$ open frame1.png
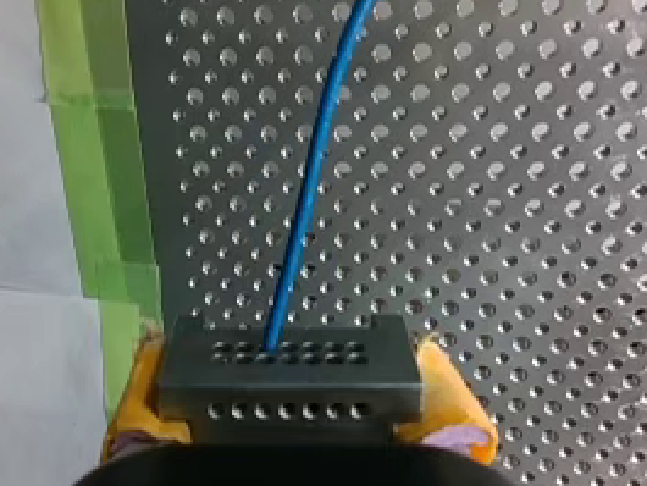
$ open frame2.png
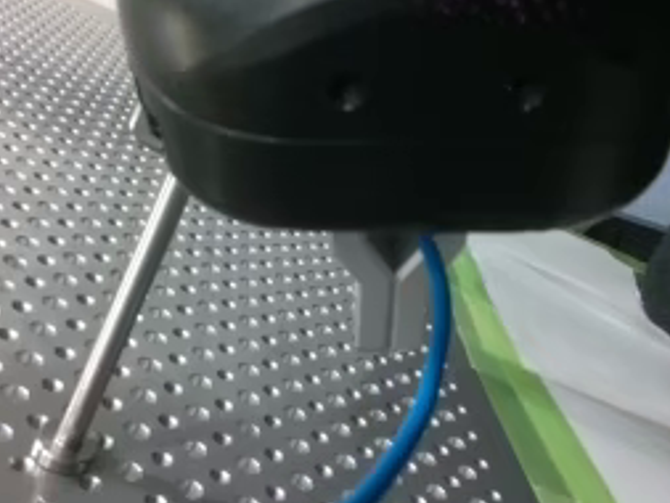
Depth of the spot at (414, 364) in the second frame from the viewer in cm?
40.6 centimeters

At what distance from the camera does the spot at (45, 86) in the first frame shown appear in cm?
40.5 centimeters

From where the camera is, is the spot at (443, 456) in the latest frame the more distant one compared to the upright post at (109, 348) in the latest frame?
yes

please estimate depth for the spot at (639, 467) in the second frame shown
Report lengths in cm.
42.1 centimeters

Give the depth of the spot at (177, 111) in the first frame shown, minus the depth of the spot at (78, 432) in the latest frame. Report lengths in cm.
16.6 centimeters

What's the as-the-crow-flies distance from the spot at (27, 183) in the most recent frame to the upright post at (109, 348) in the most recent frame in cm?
19.1 centimeters

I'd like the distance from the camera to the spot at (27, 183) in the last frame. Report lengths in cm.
38.6 centimeters

